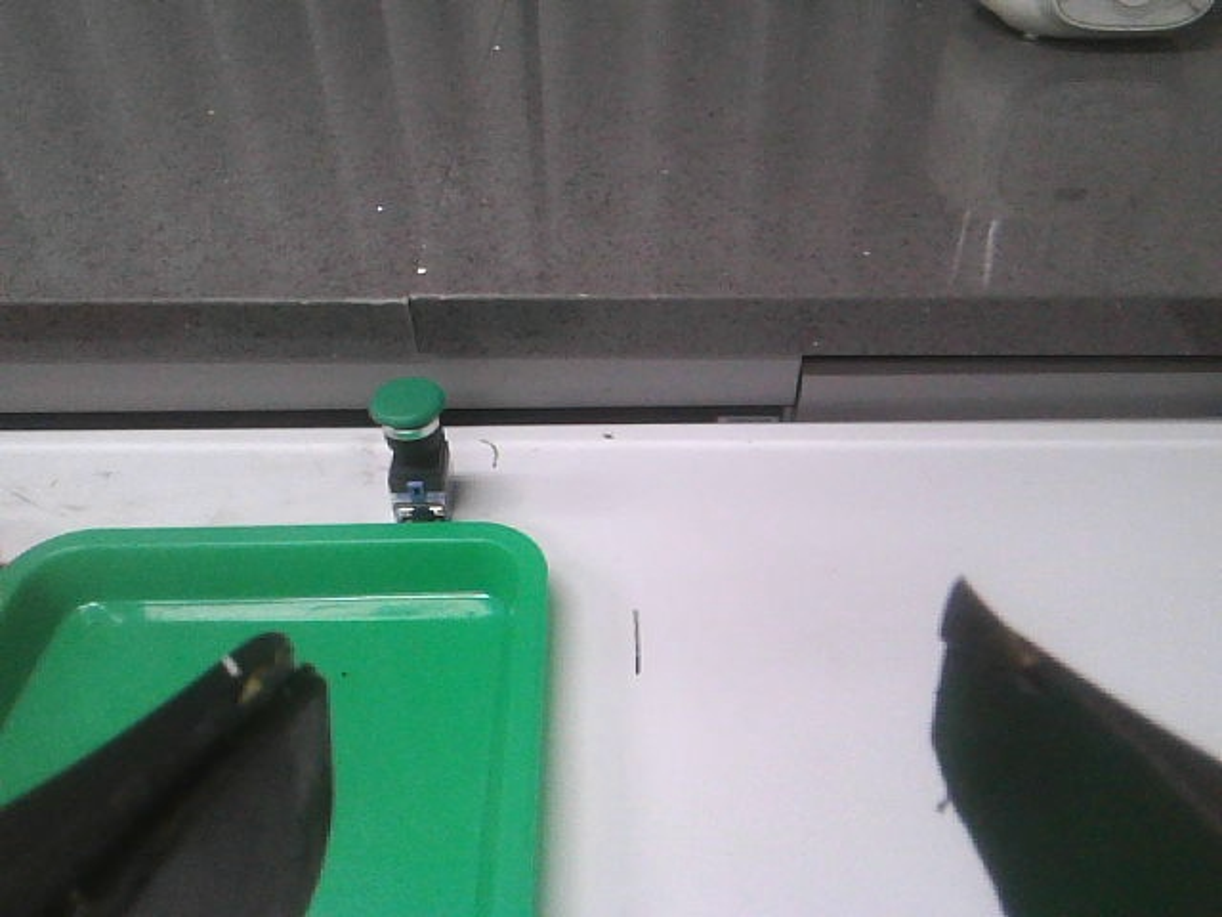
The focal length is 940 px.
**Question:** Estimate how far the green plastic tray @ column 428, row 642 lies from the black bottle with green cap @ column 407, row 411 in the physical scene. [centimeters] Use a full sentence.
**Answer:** Taking depth into account, the black bottle with green cap @ column 407, row 411 and the green plastic tray @ column 428, row 642 are 11.5 centimeters apart.

